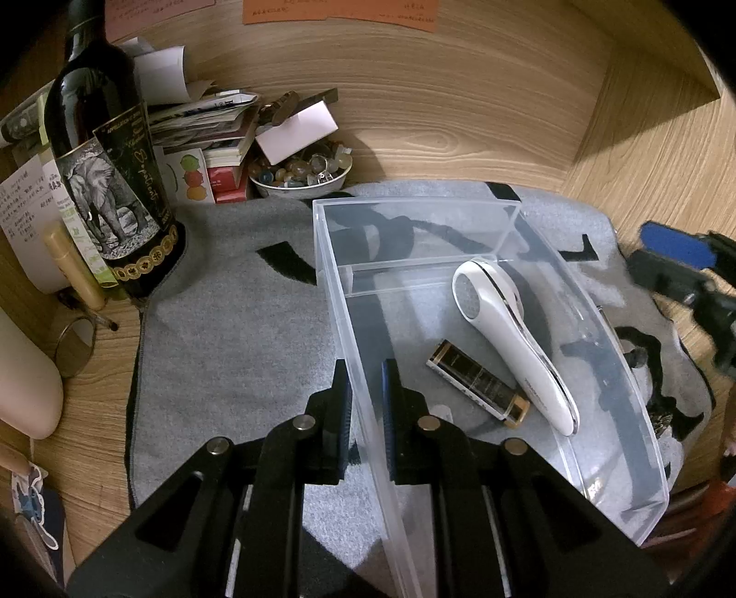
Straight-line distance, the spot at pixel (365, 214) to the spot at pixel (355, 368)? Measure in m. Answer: 0.107m
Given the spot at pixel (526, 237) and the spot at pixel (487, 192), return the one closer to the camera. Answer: The spot at pixel (526, 237)
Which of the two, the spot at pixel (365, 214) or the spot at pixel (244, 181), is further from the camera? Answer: The spot at pixel (244, 181)
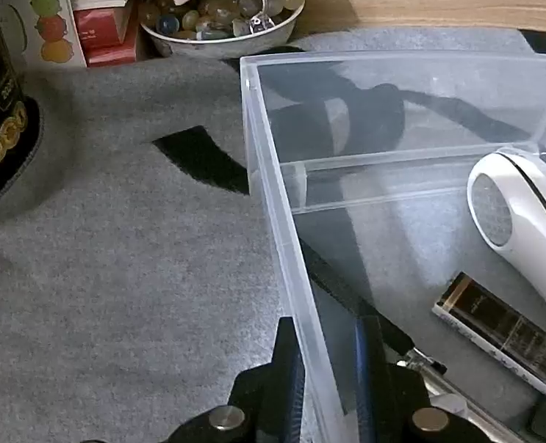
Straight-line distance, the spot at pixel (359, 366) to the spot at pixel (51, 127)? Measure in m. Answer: 0.193m
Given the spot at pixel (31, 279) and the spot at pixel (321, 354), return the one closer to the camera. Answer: The spot at pixel (321, 354)
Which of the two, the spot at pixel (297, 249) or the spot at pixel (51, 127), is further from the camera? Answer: The spot at pixel (51, 127)
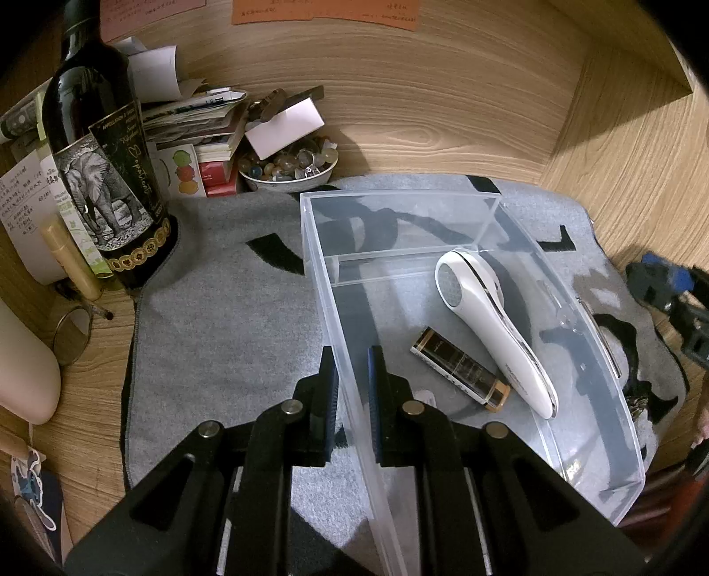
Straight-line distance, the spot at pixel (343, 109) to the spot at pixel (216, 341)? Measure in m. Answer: 0.290m
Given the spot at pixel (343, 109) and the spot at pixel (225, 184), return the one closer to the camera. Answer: The spot at pixel (225, 184)
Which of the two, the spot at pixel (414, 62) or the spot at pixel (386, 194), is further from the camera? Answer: The spot at pixel (414, 62)
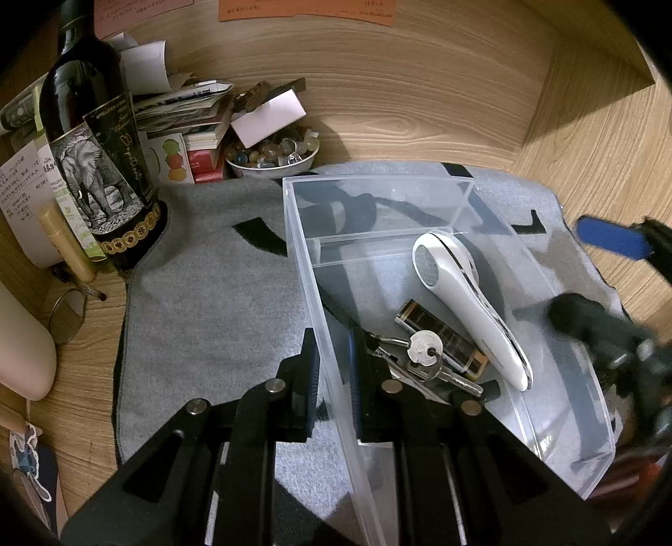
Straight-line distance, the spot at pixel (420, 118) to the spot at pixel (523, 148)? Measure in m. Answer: 0.252m
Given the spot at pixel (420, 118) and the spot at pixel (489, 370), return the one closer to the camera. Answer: The spot at pixel (489, 370)
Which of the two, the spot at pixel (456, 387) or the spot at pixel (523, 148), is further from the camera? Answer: The spot at pixel (523, 148)
